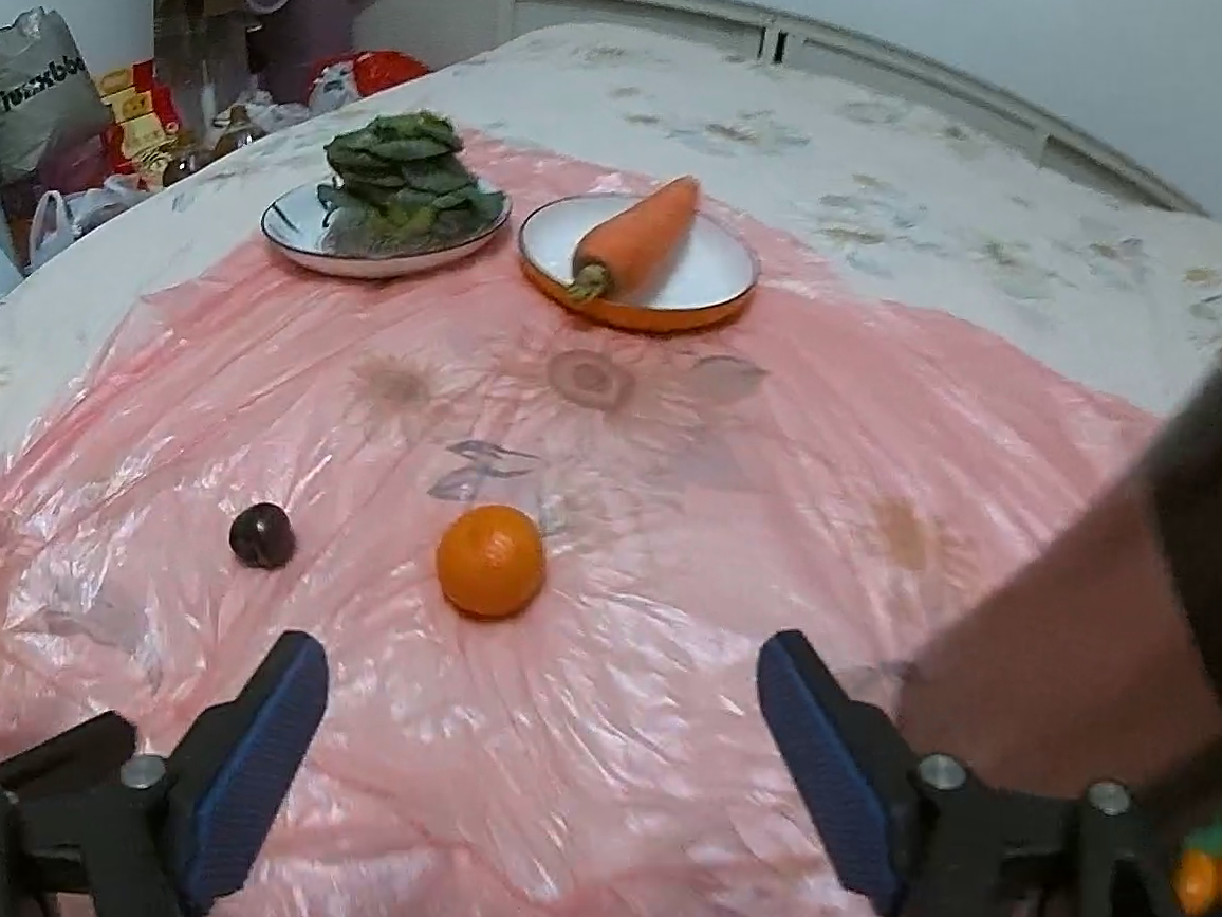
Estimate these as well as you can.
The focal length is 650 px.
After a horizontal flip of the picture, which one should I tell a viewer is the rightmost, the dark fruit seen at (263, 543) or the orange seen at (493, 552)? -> The dark fruit.
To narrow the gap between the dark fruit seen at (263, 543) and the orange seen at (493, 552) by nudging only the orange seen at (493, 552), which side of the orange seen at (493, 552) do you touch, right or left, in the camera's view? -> Right.
